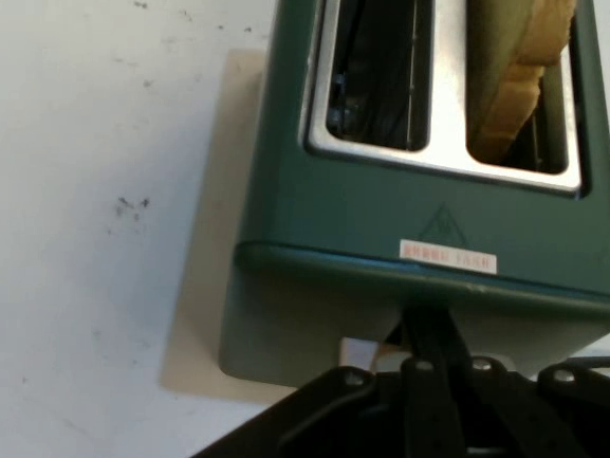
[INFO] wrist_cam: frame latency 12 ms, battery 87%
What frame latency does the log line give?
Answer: 12 ms
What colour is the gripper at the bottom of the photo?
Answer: The gripper is black.
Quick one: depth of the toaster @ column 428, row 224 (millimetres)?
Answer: Approximately 196mm.
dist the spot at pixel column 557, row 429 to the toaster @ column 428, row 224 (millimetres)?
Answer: Approximately 95mm.
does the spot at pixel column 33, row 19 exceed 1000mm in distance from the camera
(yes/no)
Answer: No.
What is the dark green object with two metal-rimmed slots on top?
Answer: a toaster
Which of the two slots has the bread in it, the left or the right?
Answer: the right slot
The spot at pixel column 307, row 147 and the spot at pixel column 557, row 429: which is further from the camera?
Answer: The spot at pixel column 307, row 147.
